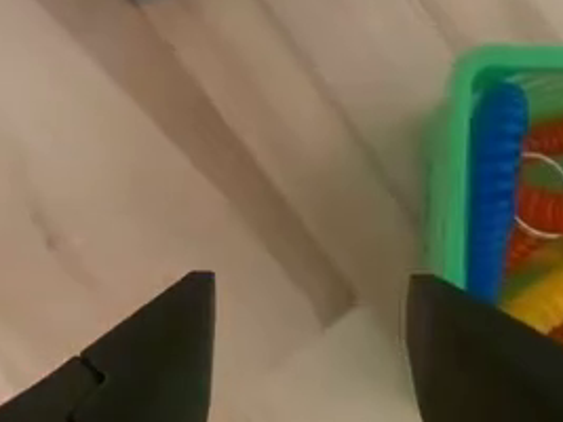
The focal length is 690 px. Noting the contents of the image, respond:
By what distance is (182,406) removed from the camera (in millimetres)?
80

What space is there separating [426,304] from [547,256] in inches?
3.67

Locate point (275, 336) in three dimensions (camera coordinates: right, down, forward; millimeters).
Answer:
(-2, 36, 201)

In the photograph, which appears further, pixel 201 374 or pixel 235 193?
pixel 235 193

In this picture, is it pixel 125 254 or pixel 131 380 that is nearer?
pixel 131 380

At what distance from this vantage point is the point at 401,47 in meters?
0.195

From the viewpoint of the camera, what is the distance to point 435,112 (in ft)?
0.652

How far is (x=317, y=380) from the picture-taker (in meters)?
0.204

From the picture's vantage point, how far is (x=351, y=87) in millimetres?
194

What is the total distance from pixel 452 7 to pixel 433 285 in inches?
4.73

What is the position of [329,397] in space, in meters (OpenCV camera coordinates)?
(0.014, 0.055, 0.205)

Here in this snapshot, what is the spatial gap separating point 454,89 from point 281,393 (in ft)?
0.351

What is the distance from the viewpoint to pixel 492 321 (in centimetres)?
8.7

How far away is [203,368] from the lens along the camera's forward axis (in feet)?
0.303

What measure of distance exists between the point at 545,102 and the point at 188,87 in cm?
9.4

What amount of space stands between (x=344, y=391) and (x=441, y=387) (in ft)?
0.385

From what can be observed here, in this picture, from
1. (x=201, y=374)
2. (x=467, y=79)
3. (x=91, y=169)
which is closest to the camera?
(x=201, y=374)

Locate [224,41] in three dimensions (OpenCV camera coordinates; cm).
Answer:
(-1.6, -4.7, 18.8)

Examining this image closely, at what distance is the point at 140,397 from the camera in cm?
6.5

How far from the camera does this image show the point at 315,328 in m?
0.202

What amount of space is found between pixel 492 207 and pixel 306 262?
6.5cm

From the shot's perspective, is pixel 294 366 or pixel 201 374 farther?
pixel 294 366

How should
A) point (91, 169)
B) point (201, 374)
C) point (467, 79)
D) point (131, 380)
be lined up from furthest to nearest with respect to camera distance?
point (91, 169) → point (467, 79) → point (201, 374) → point (131, 380)
